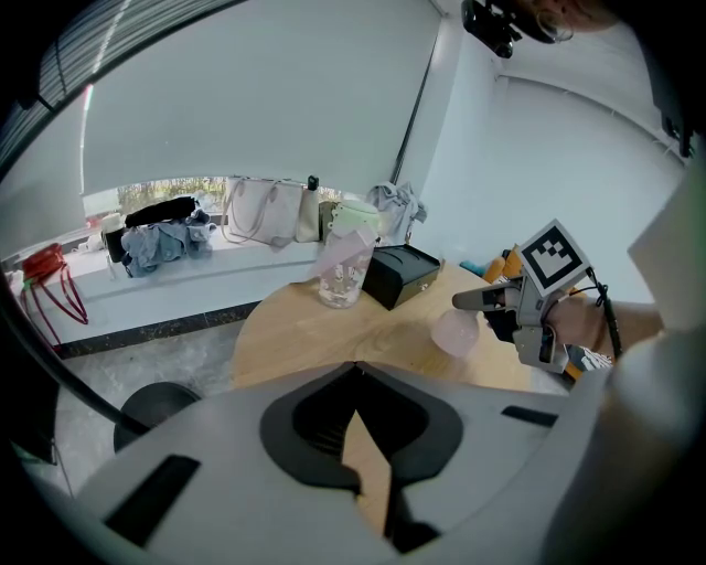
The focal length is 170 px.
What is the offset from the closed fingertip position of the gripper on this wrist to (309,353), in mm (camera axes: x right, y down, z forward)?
(-64, 43, 102)

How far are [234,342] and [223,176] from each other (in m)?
0.732

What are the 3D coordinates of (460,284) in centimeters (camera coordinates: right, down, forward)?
(42.6, 0.7, 58.1)

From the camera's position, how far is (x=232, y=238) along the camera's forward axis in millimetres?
577

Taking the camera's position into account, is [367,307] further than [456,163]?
No

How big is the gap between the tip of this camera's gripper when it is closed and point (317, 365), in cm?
11.7

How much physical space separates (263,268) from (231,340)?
0.377 metres

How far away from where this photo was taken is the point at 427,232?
53.51 inches

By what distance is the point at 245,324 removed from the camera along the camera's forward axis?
22.1 centimetres

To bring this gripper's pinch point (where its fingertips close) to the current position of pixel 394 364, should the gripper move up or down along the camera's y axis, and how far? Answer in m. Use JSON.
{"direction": "down", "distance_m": 0.068}

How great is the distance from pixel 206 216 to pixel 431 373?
80.8cm

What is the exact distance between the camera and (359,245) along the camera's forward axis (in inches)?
9.18

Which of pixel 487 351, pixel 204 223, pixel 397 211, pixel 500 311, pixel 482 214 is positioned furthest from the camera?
pixel 482 214

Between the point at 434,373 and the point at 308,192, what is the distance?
65.3cm

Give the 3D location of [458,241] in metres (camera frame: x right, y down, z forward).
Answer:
(1.236, -0.477, 1.702)

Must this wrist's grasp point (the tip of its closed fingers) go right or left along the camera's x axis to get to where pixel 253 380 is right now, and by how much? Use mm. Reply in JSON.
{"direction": "left", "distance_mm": 121}

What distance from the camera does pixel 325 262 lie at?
0.263 m

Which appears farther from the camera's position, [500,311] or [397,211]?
[397,211]

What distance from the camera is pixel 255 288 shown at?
694 millimetres

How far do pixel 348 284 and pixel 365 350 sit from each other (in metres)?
0.108

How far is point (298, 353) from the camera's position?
0.207 meters

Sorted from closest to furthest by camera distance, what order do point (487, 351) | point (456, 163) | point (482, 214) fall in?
point (487, 351)
point (456, 163)
point (482, 214)

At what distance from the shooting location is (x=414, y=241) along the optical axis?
50.94 inches

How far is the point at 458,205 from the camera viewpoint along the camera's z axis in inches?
58.12

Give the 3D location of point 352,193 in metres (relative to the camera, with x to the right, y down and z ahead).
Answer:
(0.009, -0.585, 1.020)

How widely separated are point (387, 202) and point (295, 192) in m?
0.631

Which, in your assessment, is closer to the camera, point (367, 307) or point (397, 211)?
point (367, 307)
